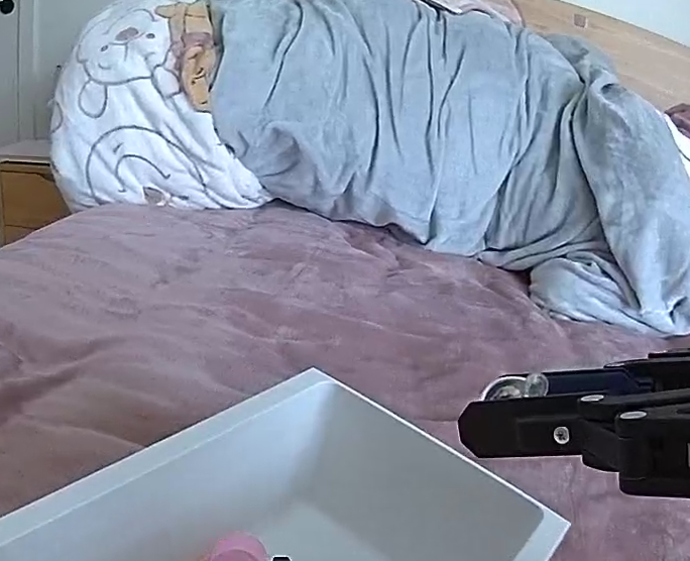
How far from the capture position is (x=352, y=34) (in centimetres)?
94.8

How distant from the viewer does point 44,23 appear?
5.307ft

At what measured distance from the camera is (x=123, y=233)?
778 mm

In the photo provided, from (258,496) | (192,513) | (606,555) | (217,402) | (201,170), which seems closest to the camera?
(192,513)

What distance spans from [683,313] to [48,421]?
81.8cm

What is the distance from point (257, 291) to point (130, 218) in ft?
0.824

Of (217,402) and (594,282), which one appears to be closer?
(217,402)

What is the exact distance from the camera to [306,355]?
2.005 ft

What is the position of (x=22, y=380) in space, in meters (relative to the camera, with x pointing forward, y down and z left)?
(0.445, 0.073, 0.257)

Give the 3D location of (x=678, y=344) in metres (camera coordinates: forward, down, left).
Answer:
(0.786, 0.061, -0.474)

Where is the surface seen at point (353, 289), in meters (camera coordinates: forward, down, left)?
(0.786, 0.011, -0.011)

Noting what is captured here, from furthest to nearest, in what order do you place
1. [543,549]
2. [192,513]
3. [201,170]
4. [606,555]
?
[201,170], [606,555], [192,513], [543,549]

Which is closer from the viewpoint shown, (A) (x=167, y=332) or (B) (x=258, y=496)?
(B) (x=258, y=496)

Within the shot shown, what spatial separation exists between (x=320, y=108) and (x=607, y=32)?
87.5 centimetres

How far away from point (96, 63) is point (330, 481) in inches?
31.52

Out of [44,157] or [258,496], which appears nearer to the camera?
[258,496]

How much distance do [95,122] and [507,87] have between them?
642 mm

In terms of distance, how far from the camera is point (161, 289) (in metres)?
0.663

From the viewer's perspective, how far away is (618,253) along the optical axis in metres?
0.811

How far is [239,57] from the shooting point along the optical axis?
90.8cm

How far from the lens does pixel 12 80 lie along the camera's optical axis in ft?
5.562

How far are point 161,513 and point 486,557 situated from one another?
190mm

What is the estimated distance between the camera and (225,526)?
1.121 feet
